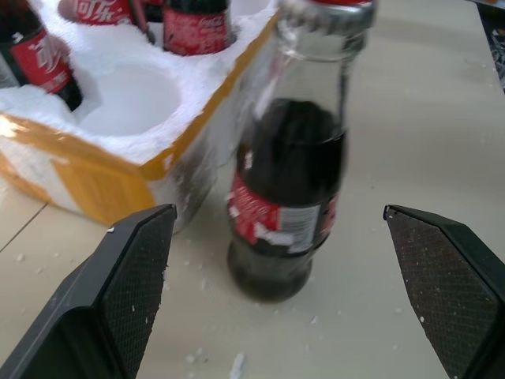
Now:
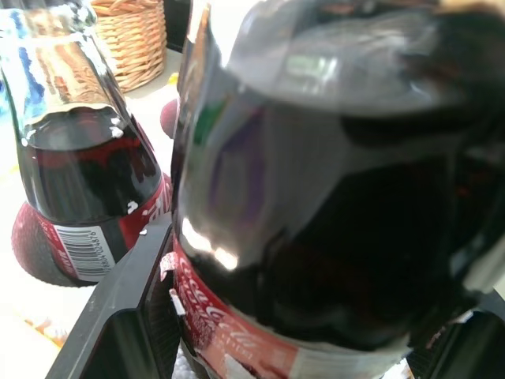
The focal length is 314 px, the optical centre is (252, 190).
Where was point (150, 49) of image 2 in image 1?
out of view
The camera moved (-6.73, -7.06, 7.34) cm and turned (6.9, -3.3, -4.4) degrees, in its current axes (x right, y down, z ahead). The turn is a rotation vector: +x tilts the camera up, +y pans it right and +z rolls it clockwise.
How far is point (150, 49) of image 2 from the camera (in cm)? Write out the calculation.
Same point in image 1: out of view, so can't triangulate
Estimated depth ≈ 42.3 cm
